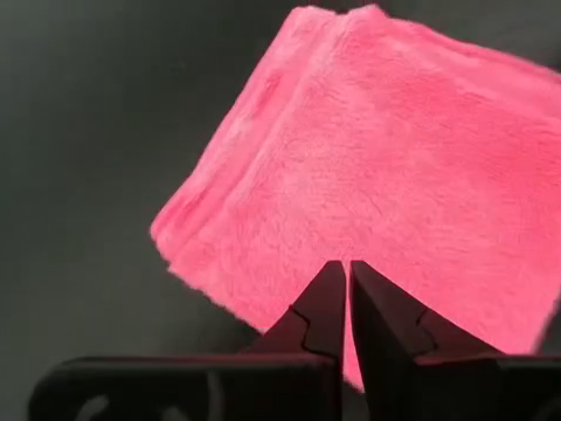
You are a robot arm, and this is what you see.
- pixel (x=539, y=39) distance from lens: 19.4 cm
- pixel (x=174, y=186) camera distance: 17.3 cm
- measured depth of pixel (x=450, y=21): 19.6 cm
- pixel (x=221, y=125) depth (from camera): 17.7 cm
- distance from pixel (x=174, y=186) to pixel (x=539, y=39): 20.6 cm
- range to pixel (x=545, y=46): 19.3 cm
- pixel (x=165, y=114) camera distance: 18.2 cm
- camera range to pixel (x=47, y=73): 18.6 cm
